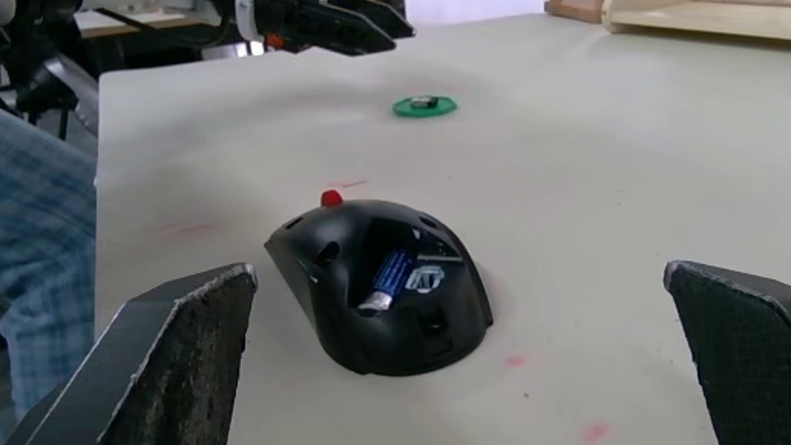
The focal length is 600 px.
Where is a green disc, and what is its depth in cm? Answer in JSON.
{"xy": [425, 106], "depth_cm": 45.0}
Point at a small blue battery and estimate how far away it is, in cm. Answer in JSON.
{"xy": [391, 278], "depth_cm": 20.5}
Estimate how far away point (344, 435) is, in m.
0.17
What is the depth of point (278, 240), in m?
0.24
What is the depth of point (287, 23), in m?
0.43
